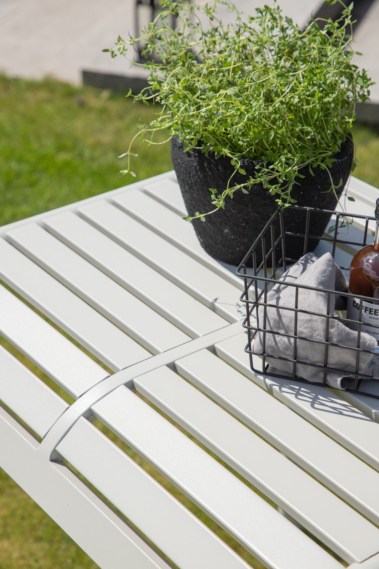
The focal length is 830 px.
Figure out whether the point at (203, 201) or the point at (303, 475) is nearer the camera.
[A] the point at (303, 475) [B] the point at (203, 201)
[A] the point at (303, 475)
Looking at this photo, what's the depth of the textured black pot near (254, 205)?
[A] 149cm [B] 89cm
[B] 89cm
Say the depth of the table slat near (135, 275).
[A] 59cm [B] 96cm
[B] 96cm
